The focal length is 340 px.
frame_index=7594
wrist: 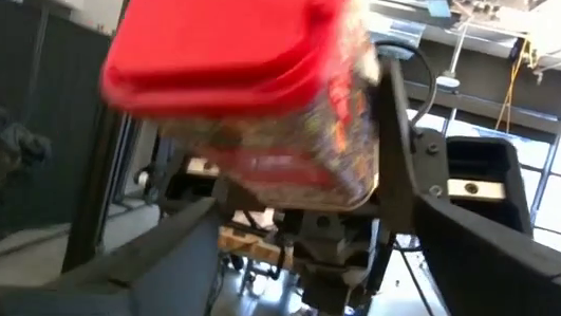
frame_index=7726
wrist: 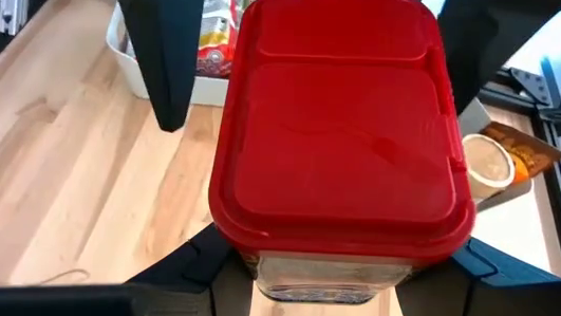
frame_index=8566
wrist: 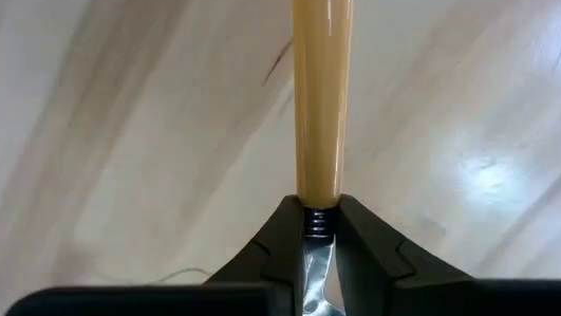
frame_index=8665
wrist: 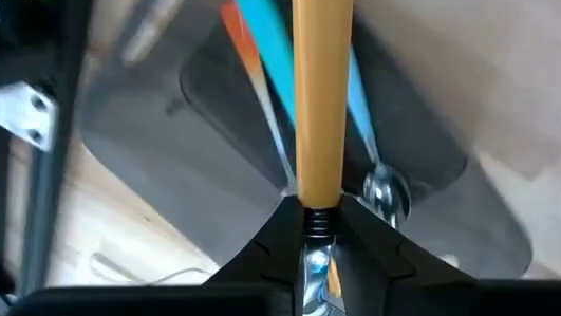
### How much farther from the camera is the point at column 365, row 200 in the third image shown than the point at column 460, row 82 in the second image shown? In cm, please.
8 cm

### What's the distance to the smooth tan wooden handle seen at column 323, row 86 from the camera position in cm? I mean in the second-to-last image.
8 cm

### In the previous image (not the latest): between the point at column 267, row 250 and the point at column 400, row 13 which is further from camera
The point at column 400, row 13

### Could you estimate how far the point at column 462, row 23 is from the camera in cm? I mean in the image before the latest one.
14 cm

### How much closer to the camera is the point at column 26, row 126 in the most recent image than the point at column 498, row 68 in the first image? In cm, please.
368 cm

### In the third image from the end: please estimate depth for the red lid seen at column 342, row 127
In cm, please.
6 cm

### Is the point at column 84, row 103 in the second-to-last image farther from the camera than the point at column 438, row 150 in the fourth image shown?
No

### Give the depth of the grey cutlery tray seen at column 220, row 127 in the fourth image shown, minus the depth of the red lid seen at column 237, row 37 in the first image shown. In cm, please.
19 cm

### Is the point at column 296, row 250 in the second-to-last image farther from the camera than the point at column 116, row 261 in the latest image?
No

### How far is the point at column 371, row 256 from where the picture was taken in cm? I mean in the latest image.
7 cm

